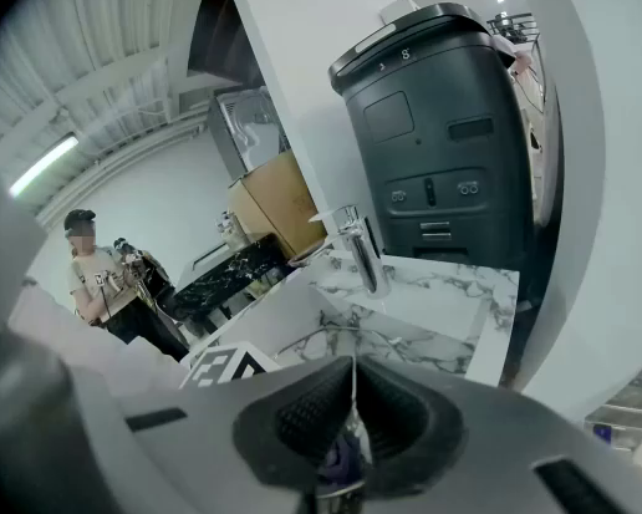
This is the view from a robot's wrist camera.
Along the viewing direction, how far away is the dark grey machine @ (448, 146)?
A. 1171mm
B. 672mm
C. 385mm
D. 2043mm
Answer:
C.
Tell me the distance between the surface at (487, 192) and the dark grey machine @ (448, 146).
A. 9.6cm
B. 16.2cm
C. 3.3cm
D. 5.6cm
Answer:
B.
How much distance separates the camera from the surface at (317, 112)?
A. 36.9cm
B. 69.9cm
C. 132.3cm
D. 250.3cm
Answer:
B.
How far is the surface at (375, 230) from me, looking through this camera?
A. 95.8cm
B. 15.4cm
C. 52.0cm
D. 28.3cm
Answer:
A.
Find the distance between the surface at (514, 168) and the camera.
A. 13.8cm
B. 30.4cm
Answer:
B.
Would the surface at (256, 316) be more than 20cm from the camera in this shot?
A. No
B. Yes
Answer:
B.
